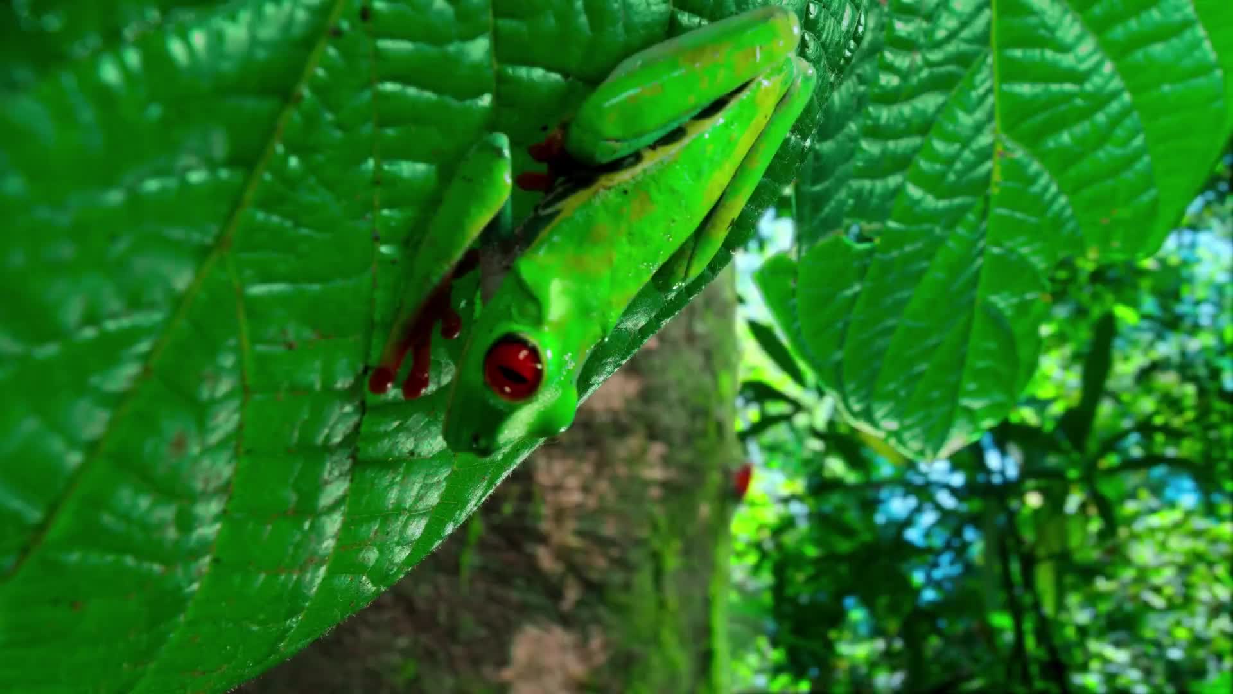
<question>Jaw opening for the red-eyed tree frog at pixel column 598, row 222? In centimetres, please.</question>
<answer>2.3 centimetres.</answer>
<question>What distance separates the red-eyed tree frog at pixel column 598, row 222 from the camera? In centimetres, please.</question>
<answer>14.1 centimetres.</answer>
